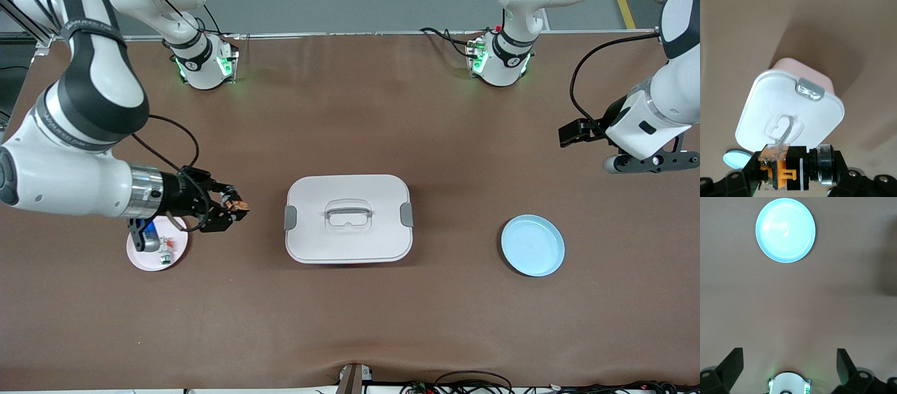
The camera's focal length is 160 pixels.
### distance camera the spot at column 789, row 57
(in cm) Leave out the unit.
48.0

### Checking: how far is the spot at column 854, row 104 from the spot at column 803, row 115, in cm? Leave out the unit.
24.6

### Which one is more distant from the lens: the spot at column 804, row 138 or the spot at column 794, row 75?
spot at column 804, row 138

